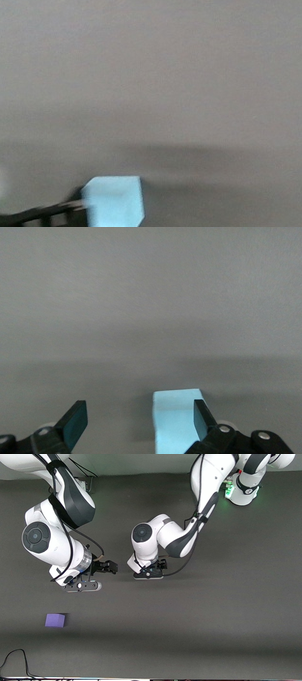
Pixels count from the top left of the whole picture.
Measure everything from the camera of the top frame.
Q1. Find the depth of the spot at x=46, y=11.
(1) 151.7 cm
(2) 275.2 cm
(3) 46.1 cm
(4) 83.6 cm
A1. 3

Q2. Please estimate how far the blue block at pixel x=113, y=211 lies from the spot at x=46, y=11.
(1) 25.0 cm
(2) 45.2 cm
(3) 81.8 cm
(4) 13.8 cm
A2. 1

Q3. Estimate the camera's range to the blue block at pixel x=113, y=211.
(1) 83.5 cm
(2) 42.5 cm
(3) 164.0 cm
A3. 2

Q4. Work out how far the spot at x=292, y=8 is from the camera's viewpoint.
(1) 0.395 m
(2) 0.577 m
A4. 1

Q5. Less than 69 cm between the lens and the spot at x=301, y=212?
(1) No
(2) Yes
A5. 2

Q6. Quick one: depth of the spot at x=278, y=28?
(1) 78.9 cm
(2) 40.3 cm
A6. 2

